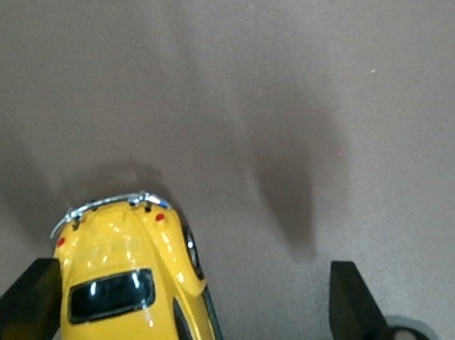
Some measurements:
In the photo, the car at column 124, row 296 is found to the left of the gripper.
